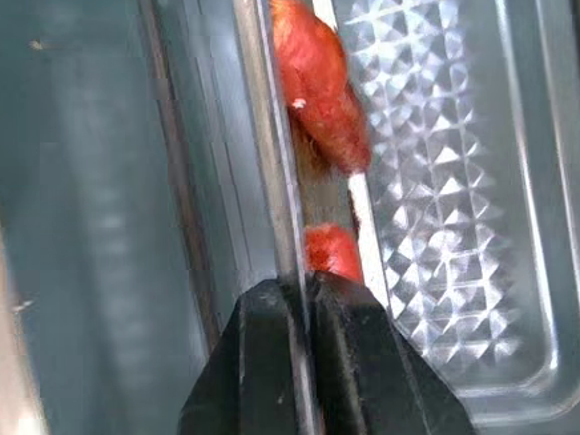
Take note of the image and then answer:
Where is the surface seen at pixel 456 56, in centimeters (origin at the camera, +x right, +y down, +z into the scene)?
(8.4, -8.2, 28.0)

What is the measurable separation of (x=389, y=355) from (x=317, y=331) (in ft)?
0.04

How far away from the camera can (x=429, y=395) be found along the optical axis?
65mm

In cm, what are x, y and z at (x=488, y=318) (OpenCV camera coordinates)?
(10.4, 5.3, 28.1)

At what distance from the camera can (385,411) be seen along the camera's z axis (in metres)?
0.06

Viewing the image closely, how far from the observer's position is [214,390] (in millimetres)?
67

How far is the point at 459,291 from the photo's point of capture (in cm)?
28.4

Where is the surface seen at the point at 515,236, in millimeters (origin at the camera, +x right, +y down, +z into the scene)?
(114, 10, 277)

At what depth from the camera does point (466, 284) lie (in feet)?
0.93

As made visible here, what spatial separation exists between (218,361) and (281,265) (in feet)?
0.06

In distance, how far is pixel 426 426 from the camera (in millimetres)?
61

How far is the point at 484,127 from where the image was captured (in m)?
0.28

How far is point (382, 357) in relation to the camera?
67mm

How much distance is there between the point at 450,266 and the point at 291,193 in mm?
218

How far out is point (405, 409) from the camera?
0.202 ft
